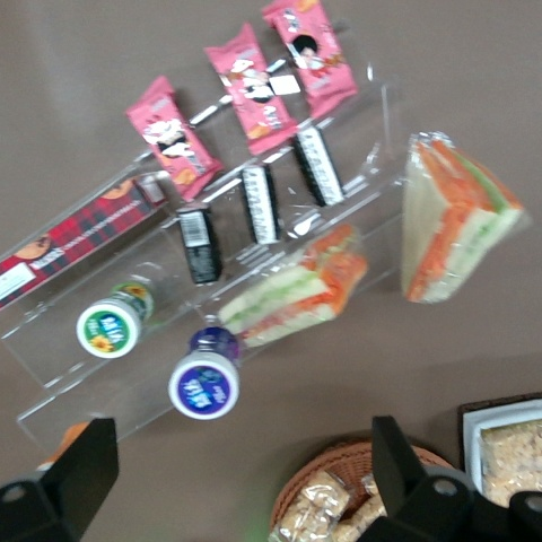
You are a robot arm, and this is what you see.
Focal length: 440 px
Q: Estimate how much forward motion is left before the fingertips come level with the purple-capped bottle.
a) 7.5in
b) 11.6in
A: a)
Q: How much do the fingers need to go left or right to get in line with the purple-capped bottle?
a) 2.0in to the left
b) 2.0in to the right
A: a)
